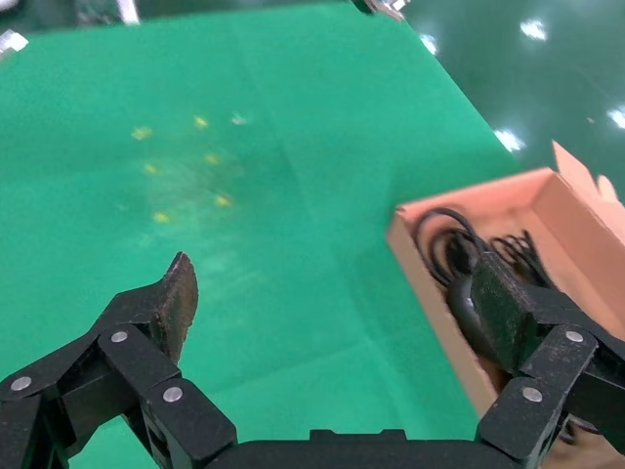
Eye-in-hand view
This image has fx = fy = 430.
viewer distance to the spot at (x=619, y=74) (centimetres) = 169.5
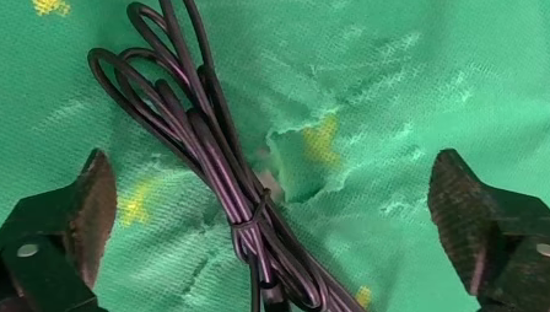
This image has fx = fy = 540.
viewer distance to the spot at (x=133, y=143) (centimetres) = 15.9
